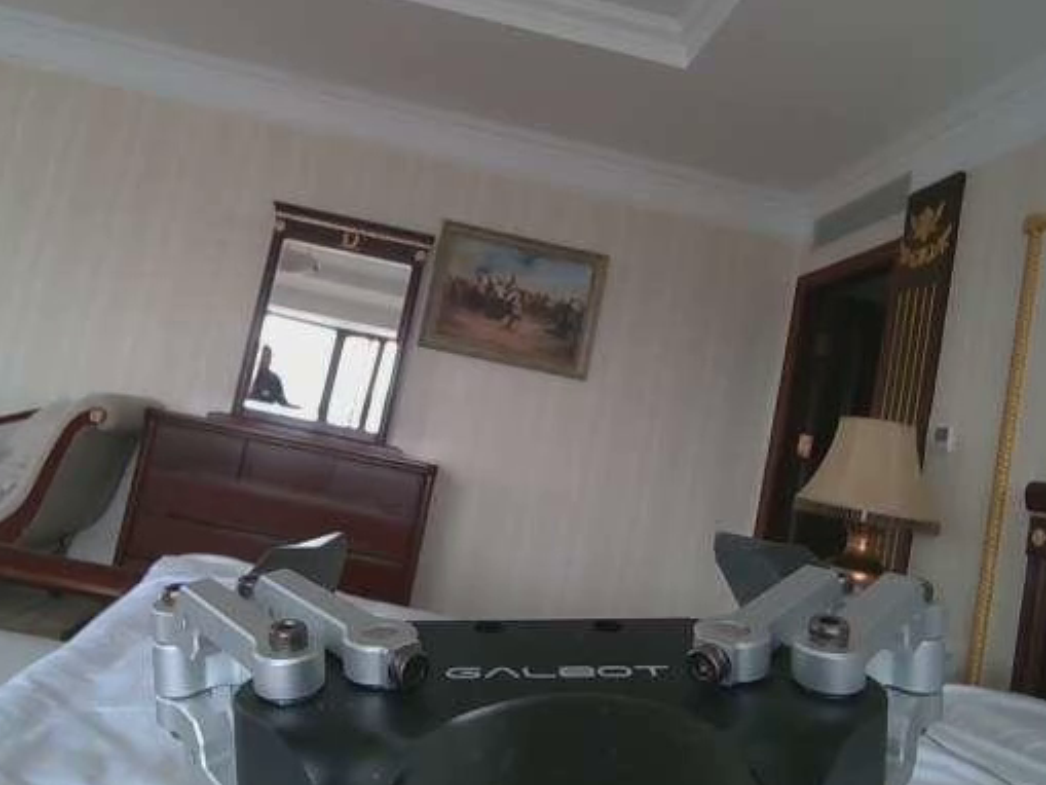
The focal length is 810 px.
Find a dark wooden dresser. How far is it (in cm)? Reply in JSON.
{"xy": [227, 486], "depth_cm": 315.5}
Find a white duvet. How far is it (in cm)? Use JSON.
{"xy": [58, 759], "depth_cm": 76.9}
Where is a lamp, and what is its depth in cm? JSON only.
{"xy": [870, 477], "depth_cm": 248.1}
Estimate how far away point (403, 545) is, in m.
3.212
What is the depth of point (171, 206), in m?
3.700
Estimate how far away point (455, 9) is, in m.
2.883
